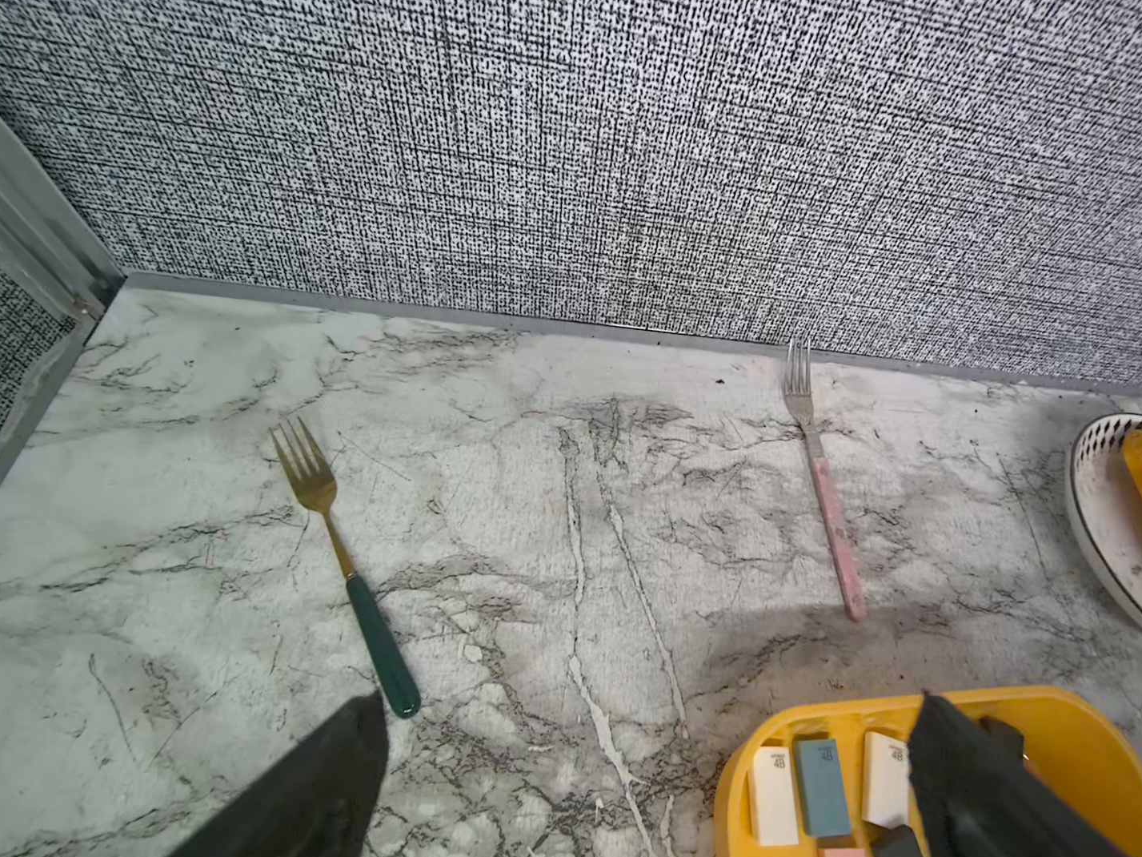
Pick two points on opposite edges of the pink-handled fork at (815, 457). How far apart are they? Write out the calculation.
Actual span ≈ 21.5 cm
Edge pixels: (790, 344), (851, 619)
Span in the image = √((851 − 790)² + (619 − 344)²) = 282 px
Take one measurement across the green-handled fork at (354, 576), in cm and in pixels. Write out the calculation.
Actual span ≈ 19.6 cm
Edge pixels: (287, 425), (415, 712)
Span in the image = √((415 − 287)² + (712 − 425)²) = 314 px
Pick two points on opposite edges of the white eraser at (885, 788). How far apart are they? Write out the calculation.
Actual span ≈ 1.4 cm
Edge pixels: (884, 826), (888, 736)
Span in the image = √((888 − 884)² + (826 − 736)²) = 90 px
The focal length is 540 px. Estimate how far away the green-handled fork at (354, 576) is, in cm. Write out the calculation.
Depth = focal length × actual span / span in the image = 540 × 19.6 / 314 = 33.7 cm
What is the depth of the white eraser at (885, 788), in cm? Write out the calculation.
Depth = focal length × actual span / span in the image = 540 × 1.4 / 90 = 8.4 cm
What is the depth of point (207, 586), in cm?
30.9
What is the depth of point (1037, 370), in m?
0.538
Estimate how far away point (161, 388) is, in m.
0.360
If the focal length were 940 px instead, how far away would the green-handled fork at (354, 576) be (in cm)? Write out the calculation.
Depth = focal length × actual span / span in the image = 940 × 19.6 / 314 = 58.7 cm
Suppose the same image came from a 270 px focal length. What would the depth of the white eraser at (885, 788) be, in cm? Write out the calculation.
Depth = focal length × actual span / span in the image = 270 × 1.4 / 90 = 4.2 cm
